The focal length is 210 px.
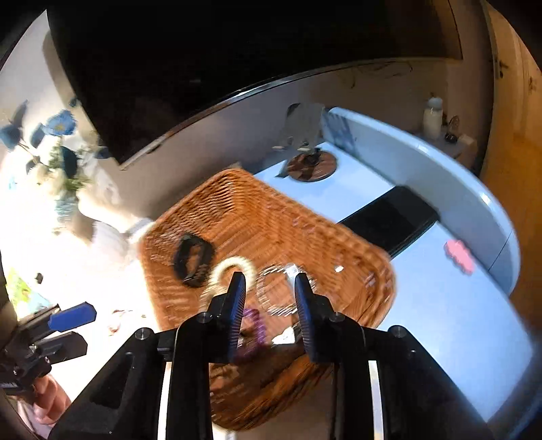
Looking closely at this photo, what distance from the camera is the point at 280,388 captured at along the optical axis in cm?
10.6

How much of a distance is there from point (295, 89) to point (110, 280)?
0.561m

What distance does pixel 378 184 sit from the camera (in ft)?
0.943

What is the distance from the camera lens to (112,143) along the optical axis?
22.5cm

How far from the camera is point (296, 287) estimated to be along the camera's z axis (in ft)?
0.374

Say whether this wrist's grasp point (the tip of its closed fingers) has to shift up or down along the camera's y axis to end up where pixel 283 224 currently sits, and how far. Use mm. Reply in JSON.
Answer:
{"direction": "up", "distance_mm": 37}

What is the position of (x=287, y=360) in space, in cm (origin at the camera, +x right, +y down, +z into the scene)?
(1.6, 12.3, 16.1)

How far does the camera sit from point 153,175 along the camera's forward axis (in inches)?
14.80

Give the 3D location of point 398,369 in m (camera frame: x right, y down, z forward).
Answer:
(0.044, 0.049, 0.048)

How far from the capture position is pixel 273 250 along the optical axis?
0.254 m

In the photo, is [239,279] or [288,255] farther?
[288,255]

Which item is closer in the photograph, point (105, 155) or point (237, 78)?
point (237, 78)

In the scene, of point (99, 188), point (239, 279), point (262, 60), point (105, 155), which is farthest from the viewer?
point (99, 188)

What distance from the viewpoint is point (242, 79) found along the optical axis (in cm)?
23.8

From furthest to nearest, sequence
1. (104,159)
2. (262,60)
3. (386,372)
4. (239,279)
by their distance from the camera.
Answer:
(104,159) → (262,60) → (239,279) → (386,372)

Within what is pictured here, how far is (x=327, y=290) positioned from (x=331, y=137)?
0.315 meters

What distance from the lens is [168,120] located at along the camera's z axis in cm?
24.0

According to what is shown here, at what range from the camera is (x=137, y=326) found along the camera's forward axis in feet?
0.822

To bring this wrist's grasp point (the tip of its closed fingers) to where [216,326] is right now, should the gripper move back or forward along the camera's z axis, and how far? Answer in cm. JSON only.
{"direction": "back", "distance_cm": 5.5}

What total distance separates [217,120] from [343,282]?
35.2 cm

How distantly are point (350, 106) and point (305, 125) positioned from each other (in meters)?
0.215

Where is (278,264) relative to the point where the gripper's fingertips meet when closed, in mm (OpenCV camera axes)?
(9, 8, 104)

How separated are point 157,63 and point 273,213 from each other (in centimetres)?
26.0

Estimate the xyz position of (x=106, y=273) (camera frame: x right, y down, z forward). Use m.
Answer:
(-0.375, 0.109, 0.359)

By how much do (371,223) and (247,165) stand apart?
11.56 inches

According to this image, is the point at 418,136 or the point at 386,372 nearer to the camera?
the point at 386,372

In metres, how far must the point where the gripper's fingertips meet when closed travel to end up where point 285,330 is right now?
0.077
